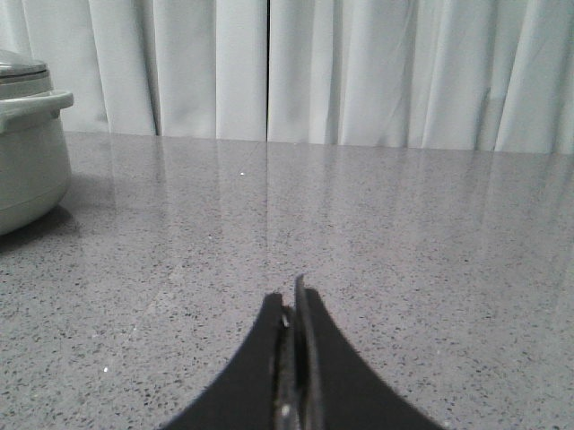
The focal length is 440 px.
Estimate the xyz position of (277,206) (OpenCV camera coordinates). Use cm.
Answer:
(-0.7, 0.2, 48.3)

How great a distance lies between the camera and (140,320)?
0.28 m

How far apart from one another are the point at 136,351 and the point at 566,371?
0.805 feet

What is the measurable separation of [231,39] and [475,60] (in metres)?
0.39

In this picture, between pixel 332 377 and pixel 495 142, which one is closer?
pixel 332 377

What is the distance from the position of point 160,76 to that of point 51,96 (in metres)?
0.42

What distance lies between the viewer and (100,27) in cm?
71.8

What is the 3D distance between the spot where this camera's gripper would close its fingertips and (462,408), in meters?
0.15

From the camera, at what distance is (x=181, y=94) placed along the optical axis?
763 mm

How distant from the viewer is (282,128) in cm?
77.0

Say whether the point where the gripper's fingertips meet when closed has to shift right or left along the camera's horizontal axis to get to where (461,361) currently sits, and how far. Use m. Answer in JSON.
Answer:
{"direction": "right", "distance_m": 0.099}

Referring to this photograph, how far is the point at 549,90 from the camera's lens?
706 mm

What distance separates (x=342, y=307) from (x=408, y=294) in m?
0.05

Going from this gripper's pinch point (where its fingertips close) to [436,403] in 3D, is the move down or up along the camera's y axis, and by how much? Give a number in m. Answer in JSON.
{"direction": "down", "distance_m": 0.070}

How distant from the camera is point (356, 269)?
1.164ft

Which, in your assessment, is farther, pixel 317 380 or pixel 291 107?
pixel 291 107

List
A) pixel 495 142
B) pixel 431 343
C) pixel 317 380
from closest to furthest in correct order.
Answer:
pixel 317 380
pixel 431 343
pixel 495 142

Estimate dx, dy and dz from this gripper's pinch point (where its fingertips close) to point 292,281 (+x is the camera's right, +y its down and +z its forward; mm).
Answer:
(3, 27, 218)

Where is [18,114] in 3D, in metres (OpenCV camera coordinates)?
(-0.200, -0.068, 0.335)

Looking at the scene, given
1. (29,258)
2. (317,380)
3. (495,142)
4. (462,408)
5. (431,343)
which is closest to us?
(317,380)

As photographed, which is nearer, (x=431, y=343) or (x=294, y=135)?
(x=431, y=343)

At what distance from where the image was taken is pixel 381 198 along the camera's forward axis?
51.5 cm

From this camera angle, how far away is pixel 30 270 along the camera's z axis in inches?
13.40

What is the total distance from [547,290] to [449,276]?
6.9cm

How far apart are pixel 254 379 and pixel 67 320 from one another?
0.25m

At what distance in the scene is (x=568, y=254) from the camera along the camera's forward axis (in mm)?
391

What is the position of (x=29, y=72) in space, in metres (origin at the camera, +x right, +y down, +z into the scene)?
(-0.212, -0.110, 0.371)
